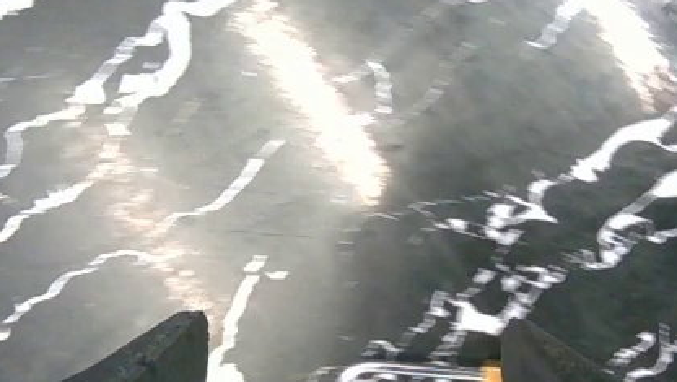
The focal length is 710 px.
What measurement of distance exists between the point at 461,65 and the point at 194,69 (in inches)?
3.37

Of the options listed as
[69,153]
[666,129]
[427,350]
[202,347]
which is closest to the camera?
[202,347]

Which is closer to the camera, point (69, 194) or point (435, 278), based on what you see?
point (435, 278)

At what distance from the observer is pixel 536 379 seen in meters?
0.116

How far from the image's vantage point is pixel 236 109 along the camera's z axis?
0.231m

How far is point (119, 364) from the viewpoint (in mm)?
111

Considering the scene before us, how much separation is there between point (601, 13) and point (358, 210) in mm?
92

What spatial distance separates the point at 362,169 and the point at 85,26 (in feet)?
0.343

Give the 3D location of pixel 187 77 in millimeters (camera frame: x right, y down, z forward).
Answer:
(-49, -37, 234)

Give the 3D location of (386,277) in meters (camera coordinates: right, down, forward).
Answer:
(0.016, 0.028, 0.225)

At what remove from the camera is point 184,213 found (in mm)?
238

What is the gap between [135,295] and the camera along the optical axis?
9.65 inches

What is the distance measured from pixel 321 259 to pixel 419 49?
0.073 m

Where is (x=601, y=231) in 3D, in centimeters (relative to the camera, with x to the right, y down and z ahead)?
(7.9, 1.2, 20.9)

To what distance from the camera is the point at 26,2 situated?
9.64 inches

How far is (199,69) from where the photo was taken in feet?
0.764

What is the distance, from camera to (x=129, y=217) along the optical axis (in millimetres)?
243

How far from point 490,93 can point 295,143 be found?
0.206 ft

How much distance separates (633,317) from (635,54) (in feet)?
0.256

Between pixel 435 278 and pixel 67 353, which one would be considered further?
pixel 67 353

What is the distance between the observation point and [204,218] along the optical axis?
0.237m

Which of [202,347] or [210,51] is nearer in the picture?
[202,347]

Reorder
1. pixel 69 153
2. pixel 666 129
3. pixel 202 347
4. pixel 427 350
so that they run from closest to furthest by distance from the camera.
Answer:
1. pixel 202 347
2. pixel 666 129
3. pixel 427 350
4. pixel 69 153
